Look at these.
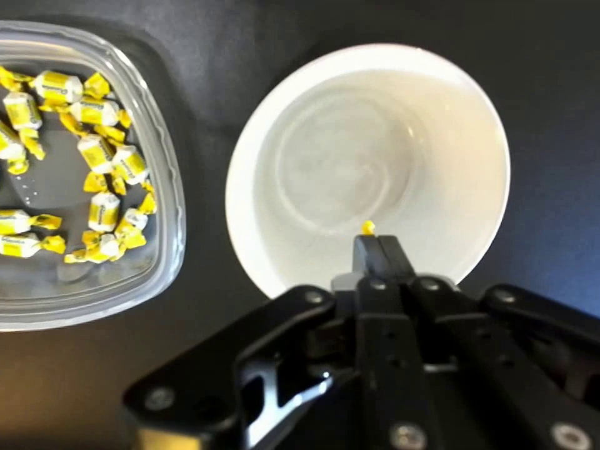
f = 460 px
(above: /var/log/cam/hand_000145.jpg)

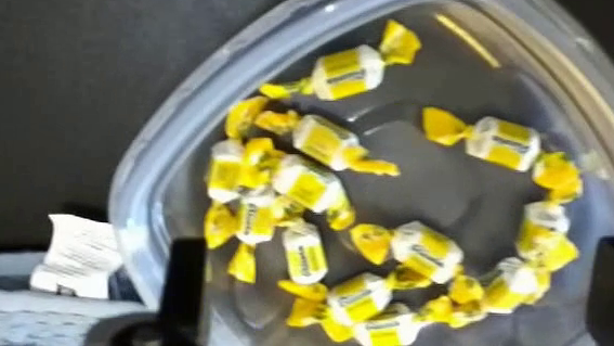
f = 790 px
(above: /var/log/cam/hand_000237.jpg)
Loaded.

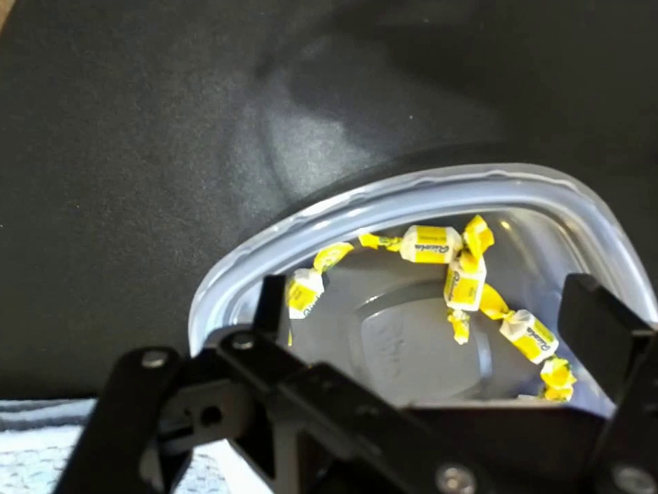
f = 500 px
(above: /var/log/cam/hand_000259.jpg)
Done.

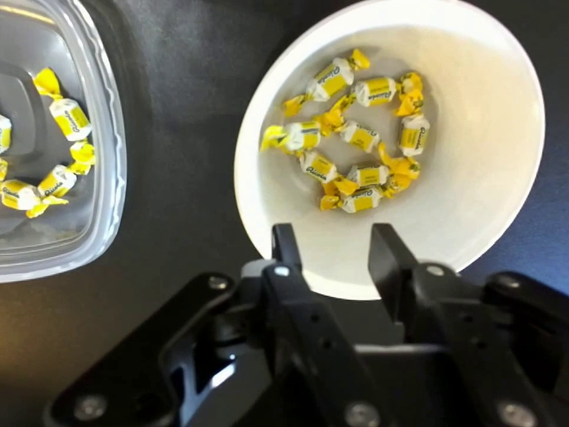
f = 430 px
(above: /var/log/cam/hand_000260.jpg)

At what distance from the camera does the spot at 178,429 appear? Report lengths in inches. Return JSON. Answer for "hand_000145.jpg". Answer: {"result_in": 3.3}
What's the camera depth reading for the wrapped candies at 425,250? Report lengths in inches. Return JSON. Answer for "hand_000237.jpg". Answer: {"result_in": 12.2}
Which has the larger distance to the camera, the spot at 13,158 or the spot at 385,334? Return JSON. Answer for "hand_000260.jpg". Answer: {"result": "spot at 385,334"}
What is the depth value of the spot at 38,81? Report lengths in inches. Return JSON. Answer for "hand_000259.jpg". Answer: {"result_in": 9.1}
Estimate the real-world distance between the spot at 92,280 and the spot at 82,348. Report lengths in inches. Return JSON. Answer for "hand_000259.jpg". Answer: {"result_in": 1.5}
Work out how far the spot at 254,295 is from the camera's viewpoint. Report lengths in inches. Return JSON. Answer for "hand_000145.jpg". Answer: {"result_in": 14.2}
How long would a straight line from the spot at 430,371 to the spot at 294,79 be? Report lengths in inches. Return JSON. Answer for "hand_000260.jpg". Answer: {"result_in": 7.7}
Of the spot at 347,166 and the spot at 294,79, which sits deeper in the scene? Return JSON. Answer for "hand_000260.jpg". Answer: {"result": "spot at 347,166"}
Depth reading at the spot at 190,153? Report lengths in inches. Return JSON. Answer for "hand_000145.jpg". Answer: {"result_in": 12.3}
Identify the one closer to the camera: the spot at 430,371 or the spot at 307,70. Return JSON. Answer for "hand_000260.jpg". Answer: {"result": "spot at 430,371"}
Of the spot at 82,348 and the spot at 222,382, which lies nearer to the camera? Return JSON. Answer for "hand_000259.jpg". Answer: {"result": "spot at 222,382"}
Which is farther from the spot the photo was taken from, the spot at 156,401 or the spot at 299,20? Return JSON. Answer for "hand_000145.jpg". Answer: {"result": "spot at 299,20"}
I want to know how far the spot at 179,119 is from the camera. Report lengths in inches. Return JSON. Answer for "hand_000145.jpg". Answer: {"result_in": 11.9}
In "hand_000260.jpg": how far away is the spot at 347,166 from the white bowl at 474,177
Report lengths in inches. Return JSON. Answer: {"result_in": 3.0}
